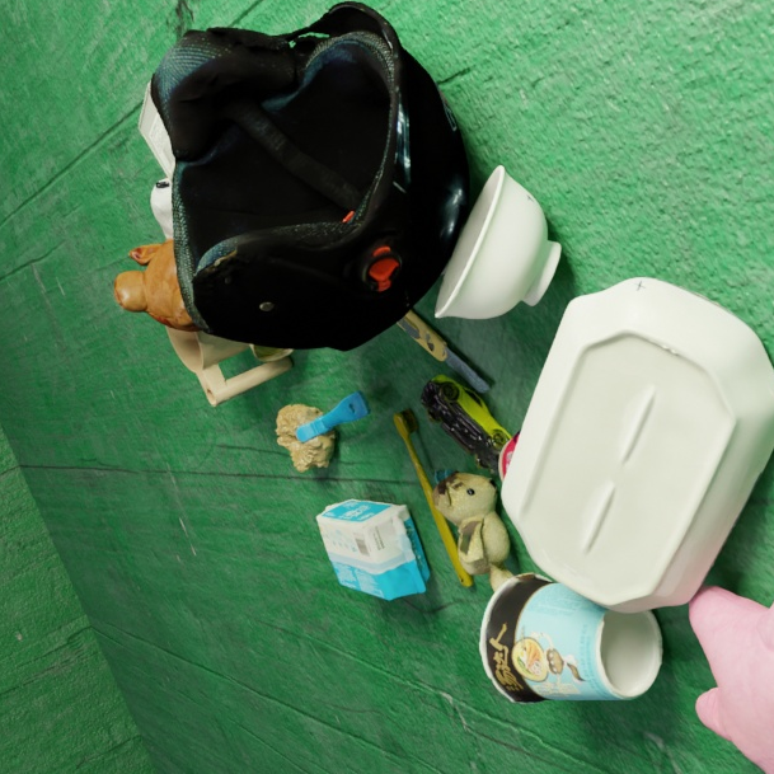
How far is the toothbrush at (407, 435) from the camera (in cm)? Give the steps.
Edges: (401, 411), (463, 586)
True size parallel to the image plane ≈ 18.3 cm
Size in pixels = sqrt((463 - 401)^2 + (586 - 411)^2) = 186 px
Focal length ≈ 1170 px
Distance from the camera = focal length * true size / size in pixels = 1170 * 18.3 / 186 = 115.1 cm
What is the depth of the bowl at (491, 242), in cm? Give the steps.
Edges: (503, 167), (437, 318)
True size parallel to the image plane ≈ 12.0 cm
Size in pixels = sqrt((503 - 437)^2 + (318 - 167)^2) = 165 px
Distance from the camera = focal length * true size / size in pixels = 1170 * 12.0 / 165 = 85.1 cm
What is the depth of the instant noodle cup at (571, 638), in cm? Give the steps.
Edges: (480, 638), (661, 638)
True size parallel to the image plane ≈ 14.9 cm
Size in pixels = 661 - 480 = 181 px
Distance from the camera = focal length * true size / size in pixels = 1170 * 14.9 / 181 = 96.3 cm
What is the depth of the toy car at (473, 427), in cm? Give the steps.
Edges: (422, 391), (503, 470)
True size parallel to the image plane ≈ 9.8 cm
Size in pixels = sqrt((503 - 422)^2 + (470 - 391)^2) = 113 px
Distance from the camera = focal length * true size / size in pixels = 1170 * 9.8 / 113 = 101.5 cm
